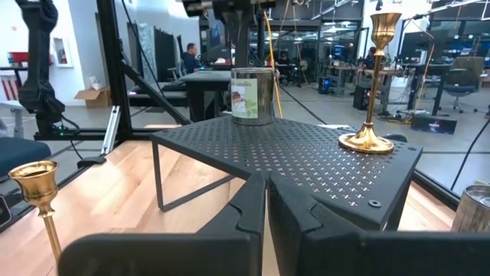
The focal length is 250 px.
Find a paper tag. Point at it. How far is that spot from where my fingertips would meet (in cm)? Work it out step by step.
Where the fingertips would meet: pixel (267, 182), depth ≈ 10.9 cm
Paper tag: pixel (243, 85), depth ≈ 40.3 cm
Ahead = object depth - fingertip depth = 40.3 - 10.9 = 29.4 cm
Right of the fingertips ≈ -0.9 cm
Down from the fingertips ≈ -10.6 cm
Distance = sqrt(ahead^2 + right^2 + down^2) = sqrt(29.4^2 + (-0.9)^2 + (-10.6)^2) = 31.3 cm
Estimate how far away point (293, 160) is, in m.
0.286
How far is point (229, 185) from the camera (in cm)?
50.3
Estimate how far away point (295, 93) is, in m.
5.563
